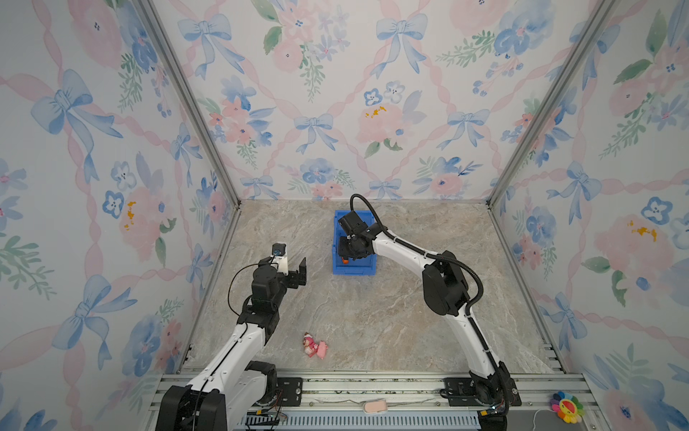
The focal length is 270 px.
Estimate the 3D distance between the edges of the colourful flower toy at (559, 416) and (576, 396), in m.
0.072
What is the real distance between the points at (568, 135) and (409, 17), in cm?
60.0
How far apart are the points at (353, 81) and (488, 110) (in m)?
0.483
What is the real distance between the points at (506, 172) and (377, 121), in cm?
58.5
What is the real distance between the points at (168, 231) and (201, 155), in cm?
34.4
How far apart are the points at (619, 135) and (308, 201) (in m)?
1.035
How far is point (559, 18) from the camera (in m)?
0.734
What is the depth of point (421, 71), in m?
0.841
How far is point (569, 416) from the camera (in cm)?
71.1
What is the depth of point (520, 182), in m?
1.070
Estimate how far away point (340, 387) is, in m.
0.780
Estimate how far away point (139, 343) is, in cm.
69.1
